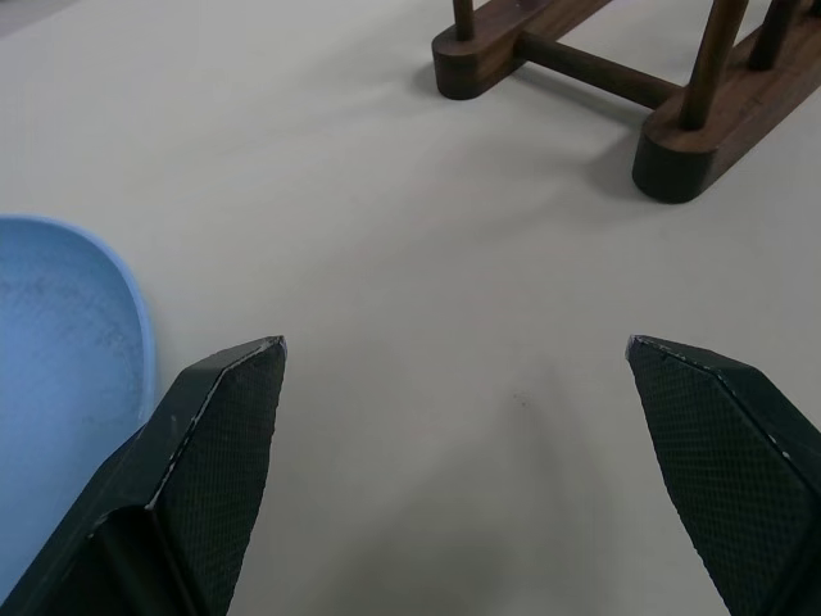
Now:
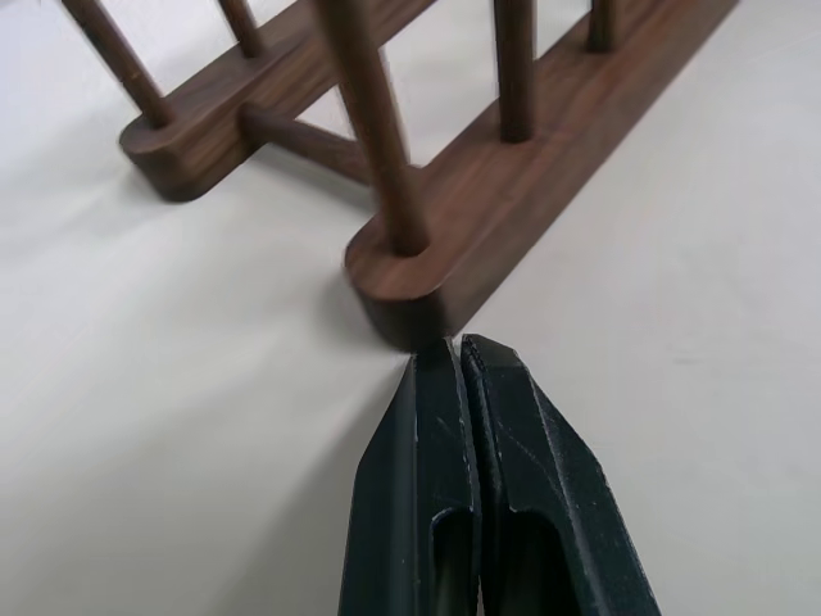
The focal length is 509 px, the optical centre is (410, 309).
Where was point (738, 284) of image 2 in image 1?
out of view
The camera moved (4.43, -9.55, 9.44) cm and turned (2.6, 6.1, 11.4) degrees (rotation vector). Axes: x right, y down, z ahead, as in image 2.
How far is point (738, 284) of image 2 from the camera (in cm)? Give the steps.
Same point in image 1: out of view, so can't triangulate
Depth by eye ≈ 10.3 cm
